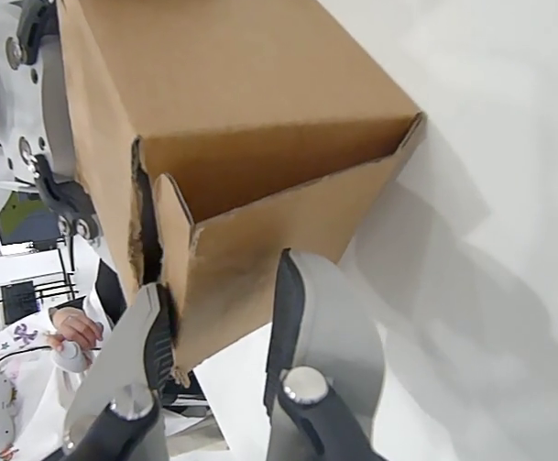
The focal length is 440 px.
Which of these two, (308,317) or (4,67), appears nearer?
(308,317)

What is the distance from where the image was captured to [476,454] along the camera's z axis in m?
0.127

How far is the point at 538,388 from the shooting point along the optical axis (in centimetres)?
10.8

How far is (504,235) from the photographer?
0.111m

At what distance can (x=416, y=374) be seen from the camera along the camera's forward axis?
0.145 meters

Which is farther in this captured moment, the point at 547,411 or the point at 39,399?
the point at 39,399

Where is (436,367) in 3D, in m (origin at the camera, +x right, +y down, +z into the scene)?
(0.049, 0.042, 0.136)

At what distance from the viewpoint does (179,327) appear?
119 millimetres

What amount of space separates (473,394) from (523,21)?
0.313 ft

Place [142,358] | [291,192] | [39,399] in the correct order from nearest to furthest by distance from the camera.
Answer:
[142,358]
[291,192]
[39,399]

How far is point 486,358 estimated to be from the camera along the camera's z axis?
0.394 ft

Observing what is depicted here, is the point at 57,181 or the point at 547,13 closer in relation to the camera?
the point at 547,13

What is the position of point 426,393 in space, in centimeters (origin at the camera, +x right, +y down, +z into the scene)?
(4.8, 5.3, 14.2)

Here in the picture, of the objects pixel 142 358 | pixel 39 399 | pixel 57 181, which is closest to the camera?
pixel 142 358

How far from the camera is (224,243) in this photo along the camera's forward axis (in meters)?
0.102

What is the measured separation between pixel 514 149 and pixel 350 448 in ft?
0.254

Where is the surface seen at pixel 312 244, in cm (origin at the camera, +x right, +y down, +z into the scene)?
(0.9, 0.3, 13.0)

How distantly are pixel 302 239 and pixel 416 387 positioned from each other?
68 millimetres

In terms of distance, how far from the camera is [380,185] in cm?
13.6

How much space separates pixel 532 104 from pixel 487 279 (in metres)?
0.043

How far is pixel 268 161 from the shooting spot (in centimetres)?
10.9

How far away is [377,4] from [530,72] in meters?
0.054

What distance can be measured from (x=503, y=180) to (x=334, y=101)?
0.045 meters
